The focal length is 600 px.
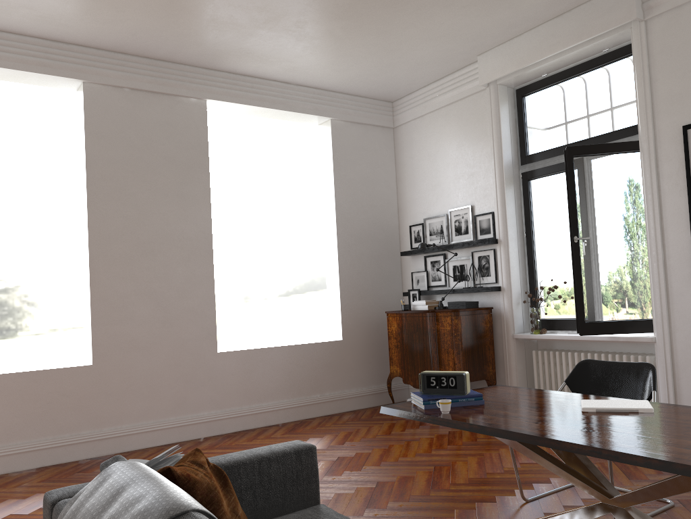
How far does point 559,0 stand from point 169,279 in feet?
15.2

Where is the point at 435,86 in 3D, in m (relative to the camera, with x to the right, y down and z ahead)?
(1.11, -2.29, 7.36)

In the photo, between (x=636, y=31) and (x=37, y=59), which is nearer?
(x=636, y=31)

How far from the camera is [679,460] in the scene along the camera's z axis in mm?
2084

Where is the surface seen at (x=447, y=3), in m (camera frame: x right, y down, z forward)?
(0.92, -2.43, 5.42)

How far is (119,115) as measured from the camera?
6.08m

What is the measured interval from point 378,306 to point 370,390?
108cm

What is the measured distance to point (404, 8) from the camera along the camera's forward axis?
17.9 ft

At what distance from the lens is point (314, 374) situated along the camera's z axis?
7.16 meters

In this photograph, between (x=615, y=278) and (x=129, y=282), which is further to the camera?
(x=129, y=282)

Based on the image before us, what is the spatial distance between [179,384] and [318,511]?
3771 mm

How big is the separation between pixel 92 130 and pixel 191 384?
109 inches

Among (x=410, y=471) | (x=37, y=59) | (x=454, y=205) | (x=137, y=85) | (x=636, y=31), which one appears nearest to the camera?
(x=410, y=471)

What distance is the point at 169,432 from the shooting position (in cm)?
613

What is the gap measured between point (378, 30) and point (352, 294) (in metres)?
3.14

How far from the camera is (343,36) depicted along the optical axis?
5974mm

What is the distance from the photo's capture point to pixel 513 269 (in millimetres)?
6535

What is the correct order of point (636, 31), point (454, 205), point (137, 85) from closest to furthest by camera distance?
1. point (636, 31)
2. point (137, 85)
3. point (454, 205)

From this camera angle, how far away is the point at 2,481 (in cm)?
505

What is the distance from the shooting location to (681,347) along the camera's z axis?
5.02 m

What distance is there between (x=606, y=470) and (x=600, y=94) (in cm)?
358

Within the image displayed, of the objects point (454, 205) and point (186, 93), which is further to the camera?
point (454, 205)

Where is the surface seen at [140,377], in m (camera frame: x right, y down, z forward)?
(-2.06, 1.05, 6.02)
